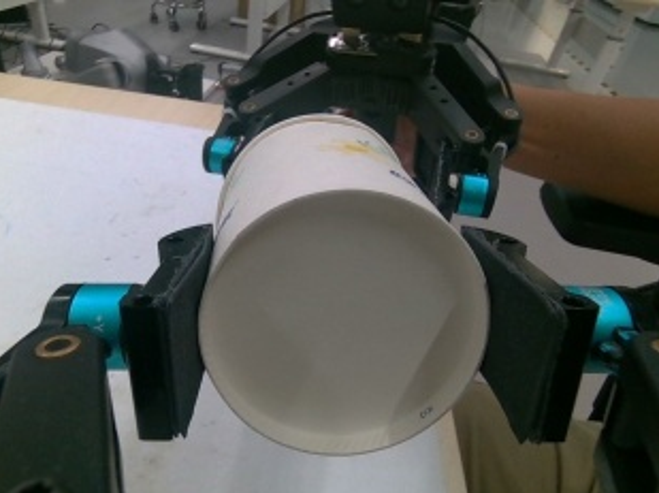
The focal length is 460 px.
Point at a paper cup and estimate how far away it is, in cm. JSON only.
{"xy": [346, 301], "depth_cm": 8.4}
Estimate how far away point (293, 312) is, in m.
0.084
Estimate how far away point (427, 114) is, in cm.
19.2
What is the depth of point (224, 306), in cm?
8.3
